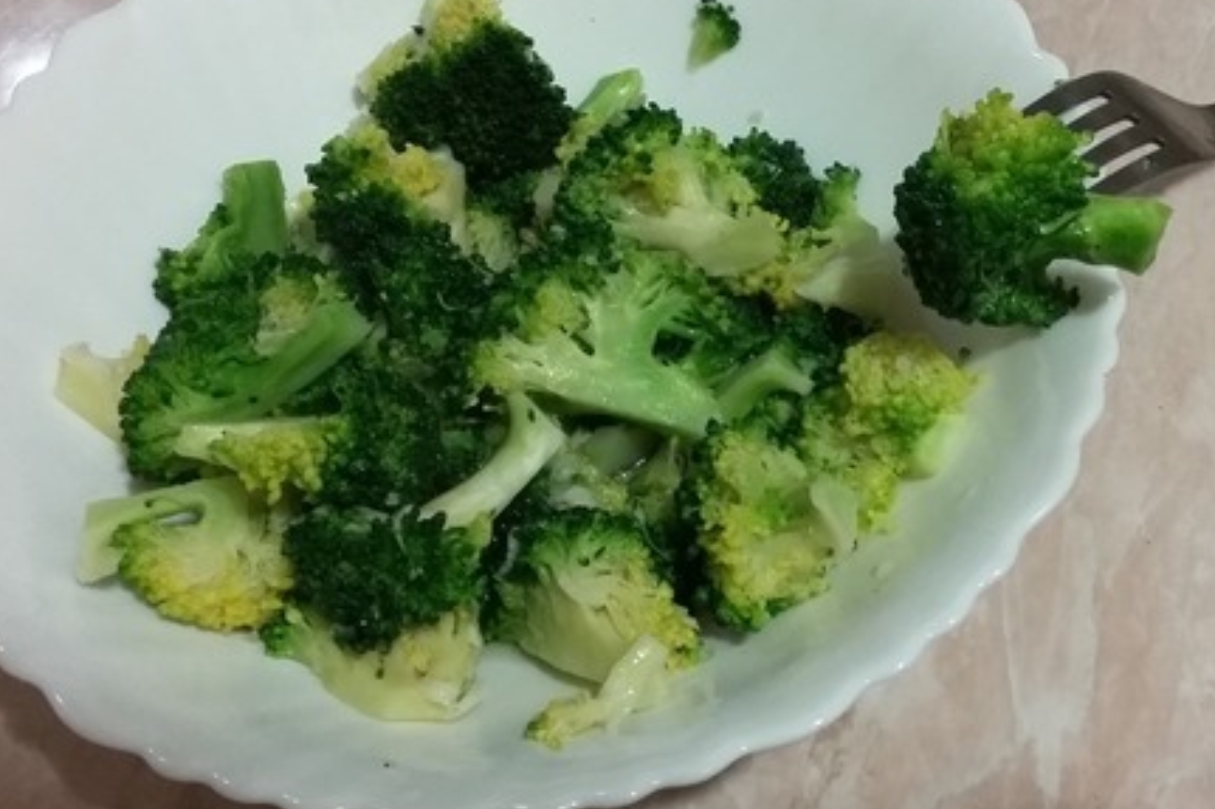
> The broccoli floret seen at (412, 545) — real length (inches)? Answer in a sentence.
From one end to the other, the broccoli floret seen at (412, 545) is roughly 2.2in.
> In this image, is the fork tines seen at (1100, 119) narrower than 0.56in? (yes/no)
No
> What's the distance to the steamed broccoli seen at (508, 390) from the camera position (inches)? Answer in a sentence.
The estimated depth of the steamed broccoli seen at (508, 390) from the camera is 16.2in.
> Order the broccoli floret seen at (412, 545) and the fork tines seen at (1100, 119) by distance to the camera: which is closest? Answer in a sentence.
When the broccoli floret seen at (412, 545) and the fork tines seen at (1100, 119) are compared by distance to the camera, the closer is the broccoli floret.
